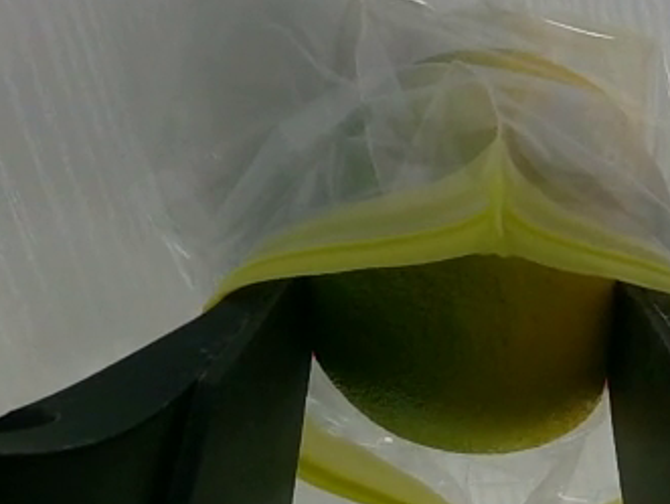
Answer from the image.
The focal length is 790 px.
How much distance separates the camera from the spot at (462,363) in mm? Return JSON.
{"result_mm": 121}

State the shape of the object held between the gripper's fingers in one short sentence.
It is round, like a ball.

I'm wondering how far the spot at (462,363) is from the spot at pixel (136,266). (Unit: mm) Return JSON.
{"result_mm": 75}

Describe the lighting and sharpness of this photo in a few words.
Dim and slightly blurry

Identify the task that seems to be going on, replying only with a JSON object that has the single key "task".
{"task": "moving a round fruit-like object into or out of a clear zip bag"}

